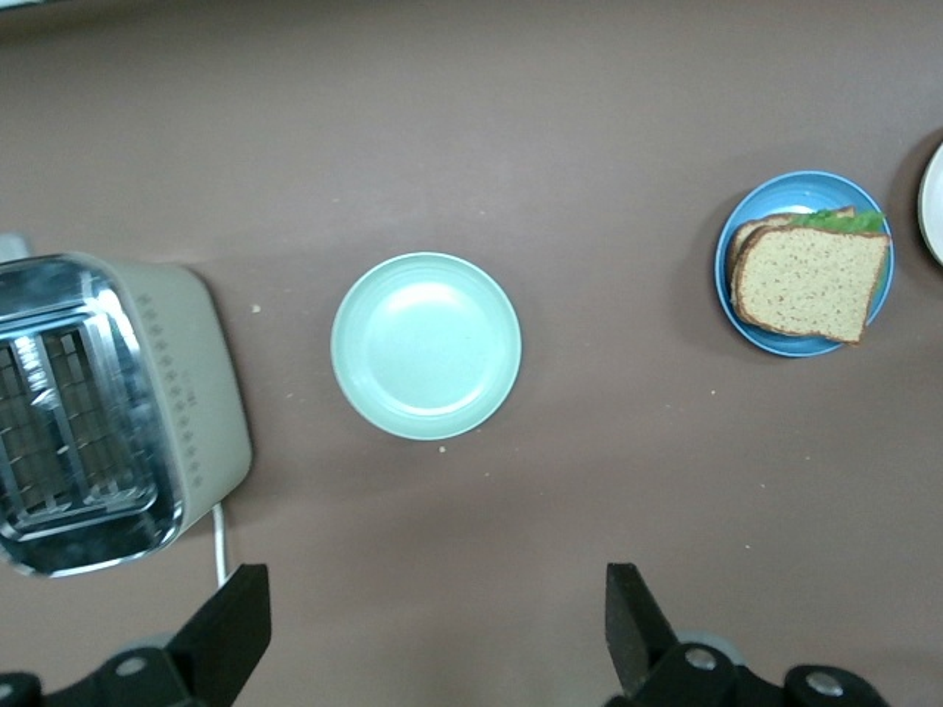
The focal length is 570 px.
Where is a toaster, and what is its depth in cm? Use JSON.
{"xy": [125, 433], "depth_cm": 44.5}
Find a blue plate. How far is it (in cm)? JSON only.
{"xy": [797, 192], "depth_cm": 62.9}
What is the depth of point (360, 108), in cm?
59.8
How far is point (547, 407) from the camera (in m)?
0.64
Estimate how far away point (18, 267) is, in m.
0.42
